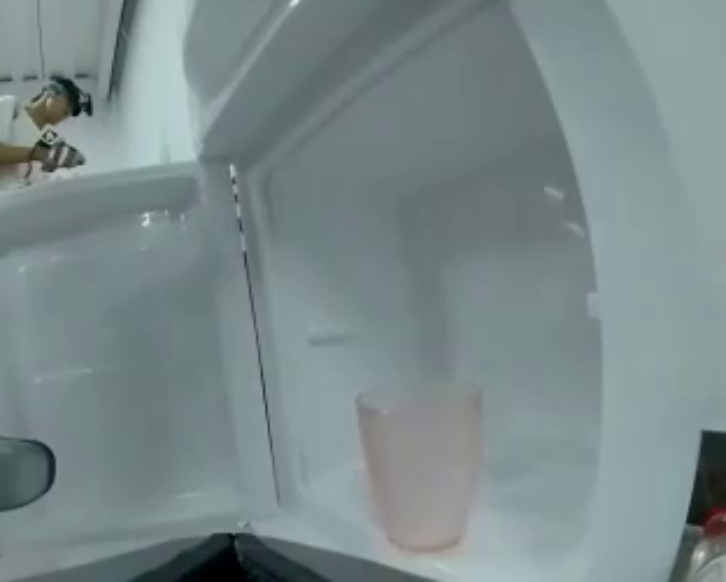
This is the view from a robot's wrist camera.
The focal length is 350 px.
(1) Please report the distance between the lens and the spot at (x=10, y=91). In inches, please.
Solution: The depth is 75.6 inches.
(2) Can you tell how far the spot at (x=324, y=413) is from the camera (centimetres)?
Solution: Maybe 30.2 centimetres.
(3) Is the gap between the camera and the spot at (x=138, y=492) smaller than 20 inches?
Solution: Yep
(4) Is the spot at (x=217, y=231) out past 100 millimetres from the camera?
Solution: Yep
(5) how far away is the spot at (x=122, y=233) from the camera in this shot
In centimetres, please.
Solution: Depth: 27.7 centimetres.
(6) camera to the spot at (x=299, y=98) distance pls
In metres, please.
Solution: Roughly 0.233 metres.
